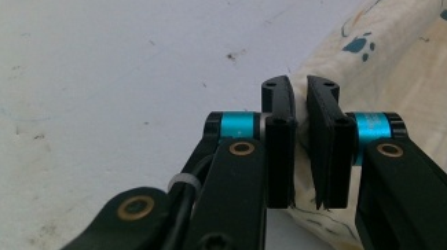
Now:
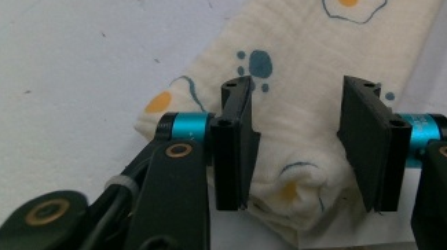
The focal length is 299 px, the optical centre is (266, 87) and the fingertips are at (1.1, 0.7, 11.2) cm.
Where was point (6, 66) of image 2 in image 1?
[131, 101]
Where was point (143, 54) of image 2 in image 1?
[235, 104]
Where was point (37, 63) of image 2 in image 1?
[154, 102]
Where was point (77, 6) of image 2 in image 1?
[185, 60]
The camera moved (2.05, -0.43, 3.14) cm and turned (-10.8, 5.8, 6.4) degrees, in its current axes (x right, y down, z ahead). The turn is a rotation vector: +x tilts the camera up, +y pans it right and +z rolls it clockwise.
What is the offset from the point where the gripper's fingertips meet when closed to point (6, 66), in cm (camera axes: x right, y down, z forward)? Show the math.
Match in image 1: (131, 101)
Lens distortion: small
Without the rotation = (131, 101) rotated by (10.8, -5.8, -6.4) degrees = (91, 61)
Shift in x = 91 − 6 = 85 px
Pixels from centre = 91 − 266 = -175 px
Depth = (focal length × move right − pixels from centre × move ahead) ÷ shift = (299 × 2.05 − (-175) × 3.14) ÷ 85 = (612.95 − (-549.5)) ÷ 85 = 1162.45 ÷ 85 = 13.7 cm
Right of the camera ≈ -12.1 cm
Down from the camera ≈ -0.9 cm
Offset = (right, down, depth) − fingertips = (-12.1, -0.9, 13.7) − (1.1, 0.7, 11.2) = (-13.2, -1.6, 2.5) cm
Between the fingers? no
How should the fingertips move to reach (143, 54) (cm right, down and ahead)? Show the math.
Match in image 1: (235, 104)
Lens distortion: small
Without the rotation = (235, 104) rotated by (10.8, -5.8, -6.4) degrees = (203, 52)
Shift in x = 203 − 143 = 60 px
Pixels from centre = 203 − 266 = -63 px
Depth = (focal length × move right − pixels from centre × move ahead) ÷ shift = (299 × 2.05 − (-63) × 3.14) ÷ 60 = (612.95 − (-197.82)) ÷ 60 = 810.77 ÷ 60 = 13.5 cm
Right of the camera = (x − centre x) × depth ÷ focal length = (143 − 266) × 13.5 ÷ 299 = -5.6 cm
Down from the camera = (y − centre y) × depth ÷ focal length = (54 − 87) × 13.5 ÷ 299 = -1.5 cm
Offset = (right, down, depth) − fingertips = (-5.6, -1.5, 13.5) − (1.1, 0.7, 11.2) = (-6.7, -2.2, 2.3) cm
Between the fingers? no
